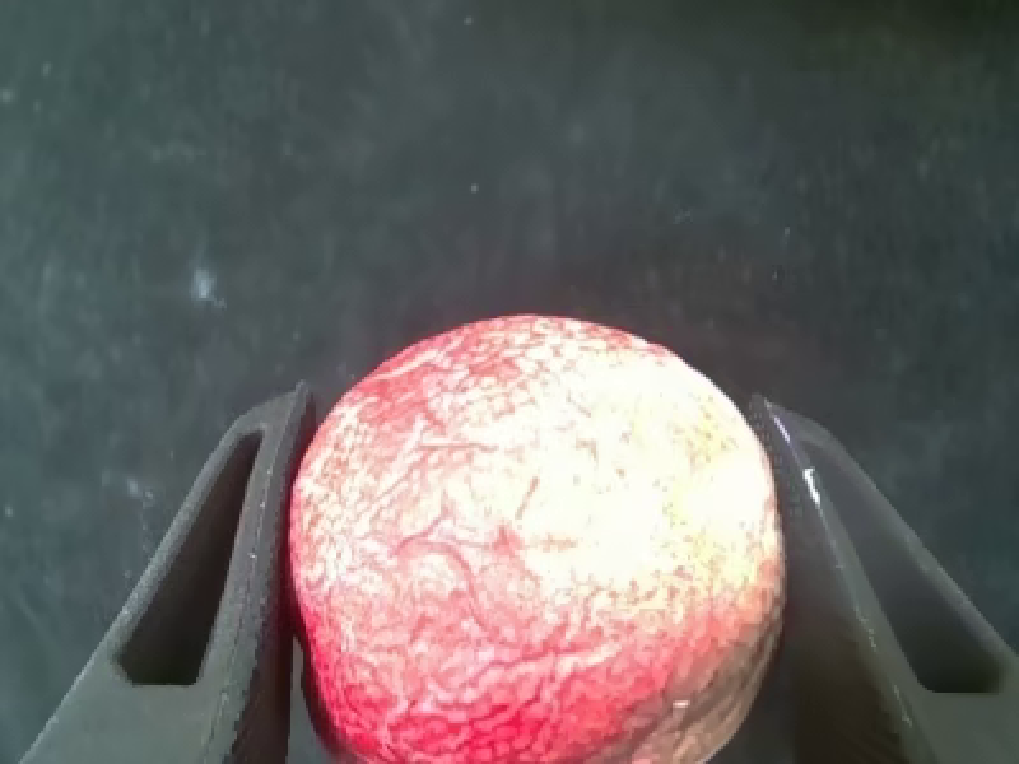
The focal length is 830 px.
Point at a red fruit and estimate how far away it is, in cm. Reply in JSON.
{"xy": [533, 533], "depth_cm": 9.1}
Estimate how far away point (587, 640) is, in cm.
8.9
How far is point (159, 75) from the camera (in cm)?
14.2
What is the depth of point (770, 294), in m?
0.143
